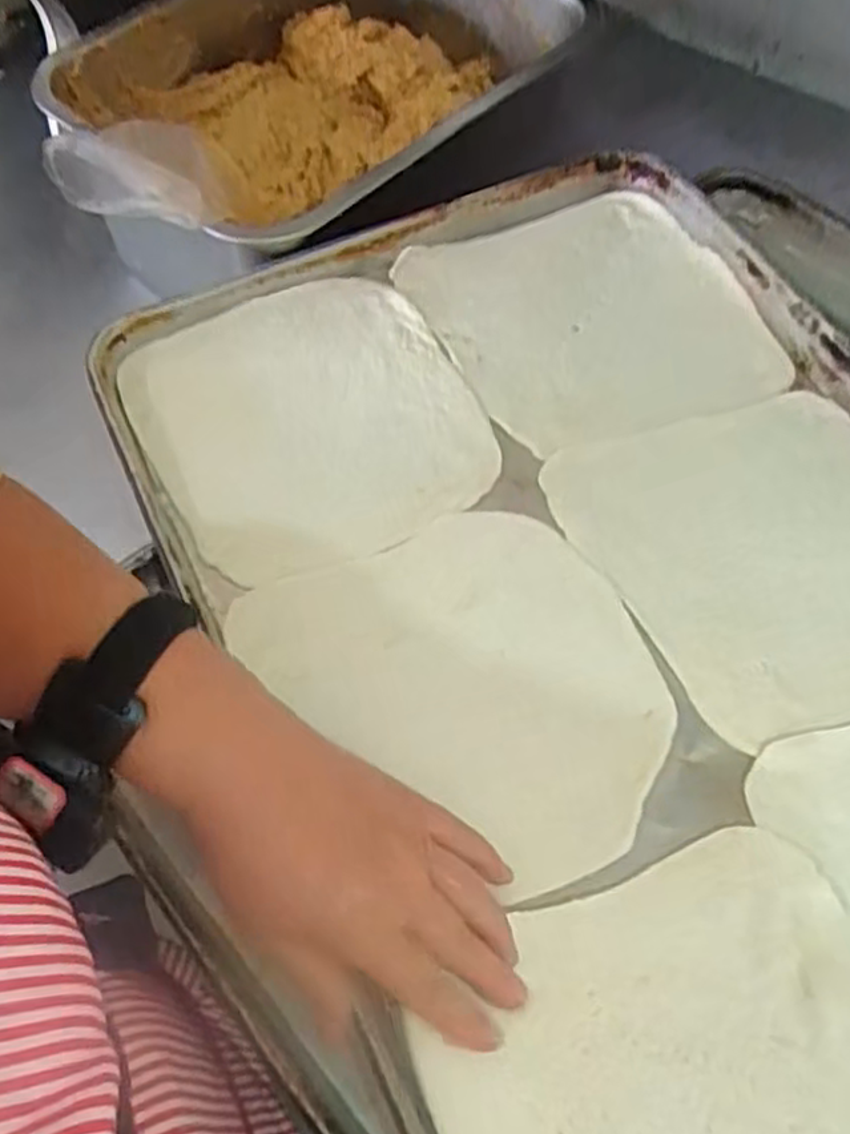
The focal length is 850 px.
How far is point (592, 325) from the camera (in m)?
0.535
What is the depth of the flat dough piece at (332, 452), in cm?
50.8
